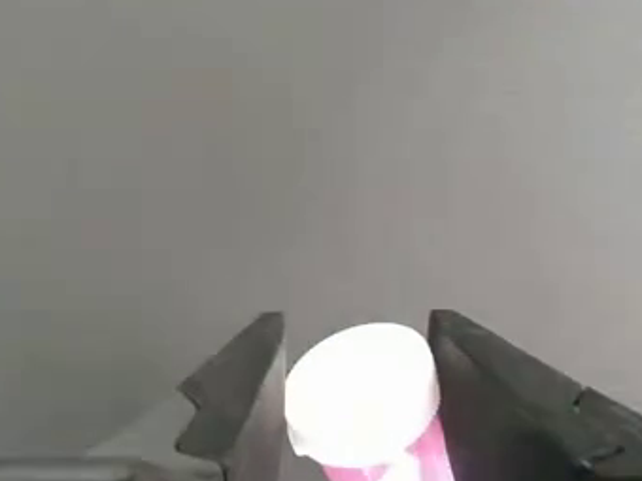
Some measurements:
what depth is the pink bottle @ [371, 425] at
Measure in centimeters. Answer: 9.5 centimetres.
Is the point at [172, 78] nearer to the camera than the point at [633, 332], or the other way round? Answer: The point at [172, 78].
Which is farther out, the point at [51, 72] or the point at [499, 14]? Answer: The point at [499, 14].
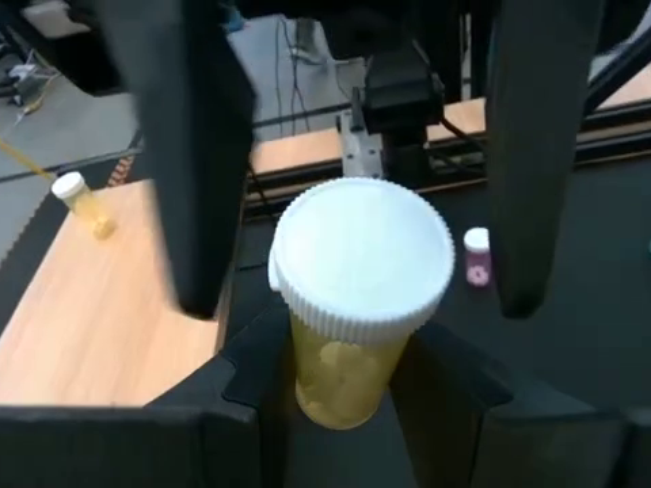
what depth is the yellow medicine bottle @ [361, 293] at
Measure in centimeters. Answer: 5.9 centimetres.
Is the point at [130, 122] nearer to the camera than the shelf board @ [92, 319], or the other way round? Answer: The shelf board @ [92, 319].
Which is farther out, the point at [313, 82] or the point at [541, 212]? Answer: The point at [313, 82].
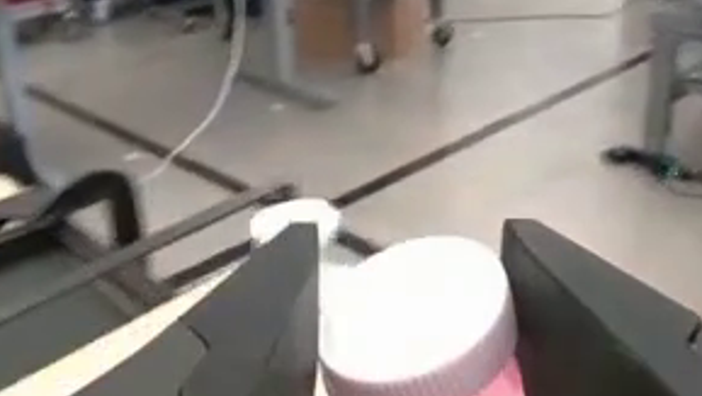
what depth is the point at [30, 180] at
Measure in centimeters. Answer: 274.9 centimetres.
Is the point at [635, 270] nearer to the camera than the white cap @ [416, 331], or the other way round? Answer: The white cap @ [416, 331].
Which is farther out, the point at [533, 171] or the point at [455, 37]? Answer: The point at [455, 37].
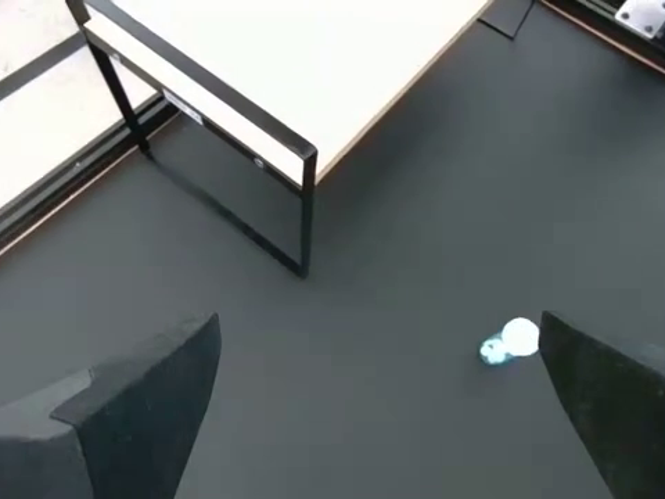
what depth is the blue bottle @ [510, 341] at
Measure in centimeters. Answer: 32.5 centimetres.
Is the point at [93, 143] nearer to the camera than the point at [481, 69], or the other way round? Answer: The point at [93, 143].
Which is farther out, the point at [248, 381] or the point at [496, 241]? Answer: The point at [496, 241].
